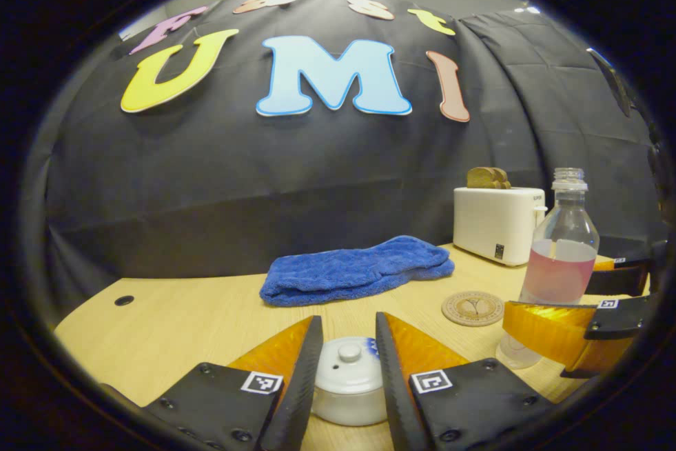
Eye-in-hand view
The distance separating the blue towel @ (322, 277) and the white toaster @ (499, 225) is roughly 37.1 cm.
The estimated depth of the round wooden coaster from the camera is 26.1 cm.
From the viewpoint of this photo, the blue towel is 37.8 cm away.
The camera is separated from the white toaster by 37.5 cm.
